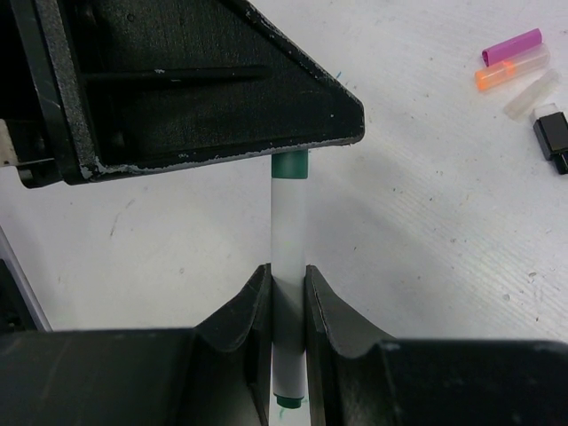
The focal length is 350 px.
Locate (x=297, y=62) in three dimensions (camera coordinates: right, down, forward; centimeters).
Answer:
(0.2, -4.5, 10.1)

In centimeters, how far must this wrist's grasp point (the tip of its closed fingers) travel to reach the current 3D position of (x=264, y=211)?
12.5

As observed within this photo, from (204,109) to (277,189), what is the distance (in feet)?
0.125

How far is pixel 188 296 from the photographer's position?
0.283 meters

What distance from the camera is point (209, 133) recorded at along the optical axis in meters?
0.095

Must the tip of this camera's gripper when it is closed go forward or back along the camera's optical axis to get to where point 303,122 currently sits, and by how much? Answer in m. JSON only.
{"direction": "back", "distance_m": 0.044}

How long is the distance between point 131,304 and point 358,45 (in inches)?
11.28

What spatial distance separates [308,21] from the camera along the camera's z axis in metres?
0.291

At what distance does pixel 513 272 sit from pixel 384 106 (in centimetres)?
13.6

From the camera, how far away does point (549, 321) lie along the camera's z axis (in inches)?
7.28

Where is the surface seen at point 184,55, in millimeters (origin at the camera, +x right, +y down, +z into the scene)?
(-27, -42, 89)

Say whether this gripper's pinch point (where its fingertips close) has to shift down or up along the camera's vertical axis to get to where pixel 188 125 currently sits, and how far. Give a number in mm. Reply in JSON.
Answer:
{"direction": "up", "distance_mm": 43}

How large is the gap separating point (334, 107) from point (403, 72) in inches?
6.70

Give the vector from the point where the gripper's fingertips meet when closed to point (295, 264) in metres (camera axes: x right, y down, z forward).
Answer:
(0.003, -0.002, -0.026)

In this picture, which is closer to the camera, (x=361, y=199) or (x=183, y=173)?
(x=361, y=199)

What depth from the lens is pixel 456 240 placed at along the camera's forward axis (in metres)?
0.211

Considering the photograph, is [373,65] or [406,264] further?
[373,65]

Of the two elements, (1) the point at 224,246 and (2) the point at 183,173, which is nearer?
(1) the point at 224,246

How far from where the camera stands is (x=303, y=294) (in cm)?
12.5

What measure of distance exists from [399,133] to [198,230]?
0.575ft

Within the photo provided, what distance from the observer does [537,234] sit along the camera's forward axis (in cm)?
19.5

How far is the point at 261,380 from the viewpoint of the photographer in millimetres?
81

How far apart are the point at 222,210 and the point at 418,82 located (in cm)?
17.6

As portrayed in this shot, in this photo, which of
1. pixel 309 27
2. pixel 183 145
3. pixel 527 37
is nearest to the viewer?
pixel 183 145

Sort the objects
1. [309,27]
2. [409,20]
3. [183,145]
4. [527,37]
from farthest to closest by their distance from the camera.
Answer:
1. [309,27]
2. [409,20]
3. [527,37]
4. [183,145]

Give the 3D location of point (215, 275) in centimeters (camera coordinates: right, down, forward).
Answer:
(-6.0, 4.5, 27.7)

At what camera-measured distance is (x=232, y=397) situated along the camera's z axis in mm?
52
